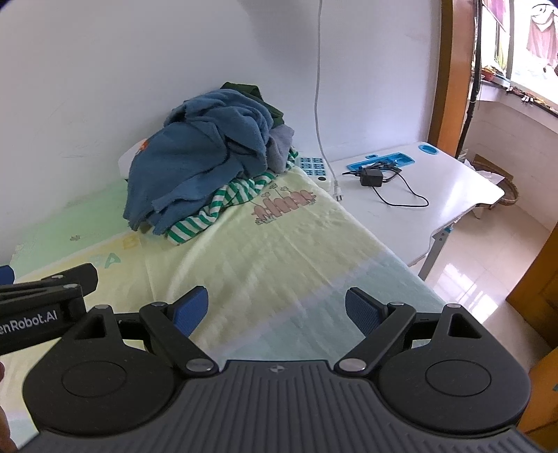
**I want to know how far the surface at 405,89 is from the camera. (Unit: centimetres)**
Roughly 85.9 centimetres from the viewpoint.

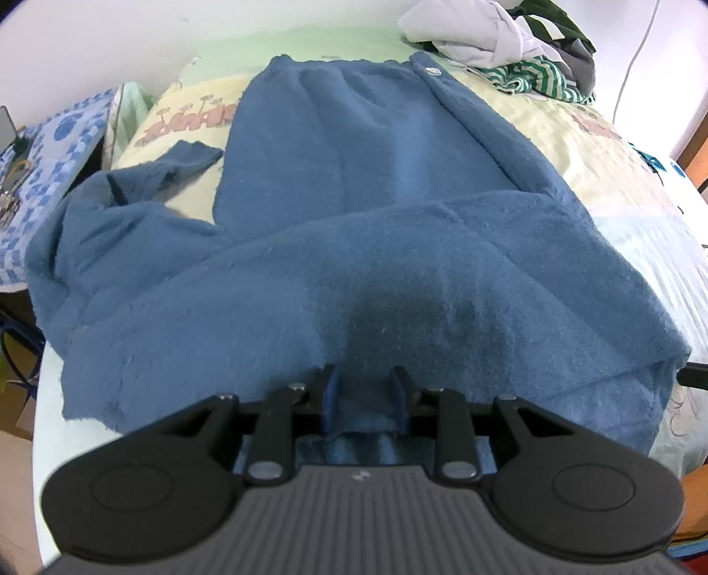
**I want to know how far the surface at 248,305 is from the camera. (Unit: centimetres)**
Roughly 17.0 centimetres from the viewpoint.

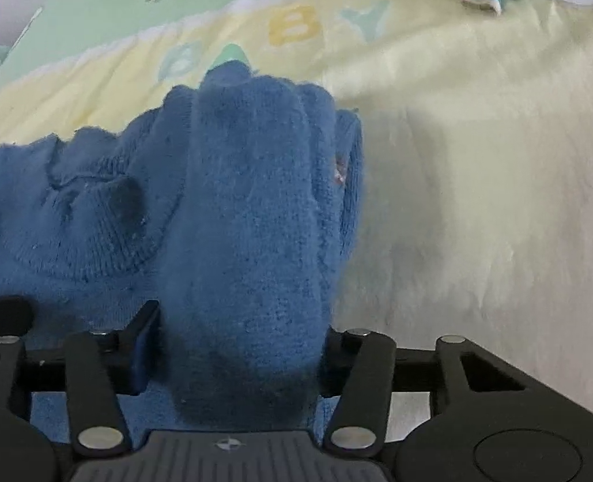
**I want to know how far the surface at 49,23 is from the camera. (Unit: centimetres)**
Roughly 39.9 centimetres from the viewpoint.

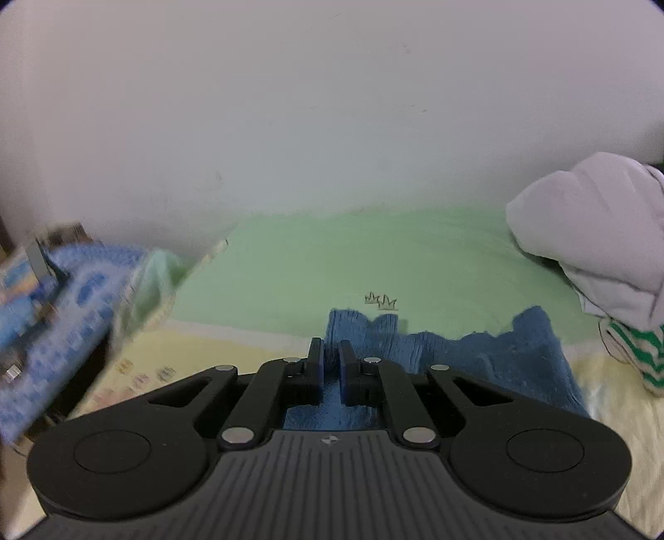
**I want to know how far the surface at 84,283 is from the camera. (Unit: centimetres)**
Roughly 42.6 centimetres from the viewpoint.

